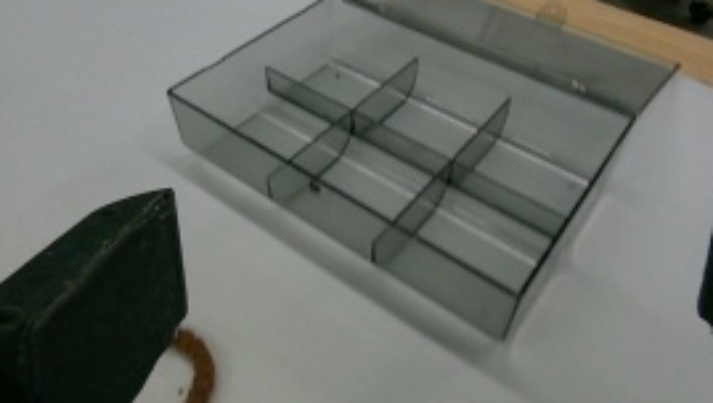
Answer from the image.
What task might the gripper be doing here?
Possibly picking up the brown ring-shaped object or putting it in the box.
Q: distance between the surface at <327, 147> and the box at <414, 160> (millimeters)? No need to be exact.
43 mm
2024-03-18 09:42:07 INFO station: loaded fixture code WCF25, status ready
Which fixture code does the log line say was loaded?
The log line says fixture code WCF25 was loaded.
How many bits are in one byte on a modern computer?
Eight bits.
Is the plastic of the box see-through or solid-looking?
It is see-through with a smoky grey tint.
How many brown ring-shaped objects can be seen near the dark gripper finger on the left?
Just one.
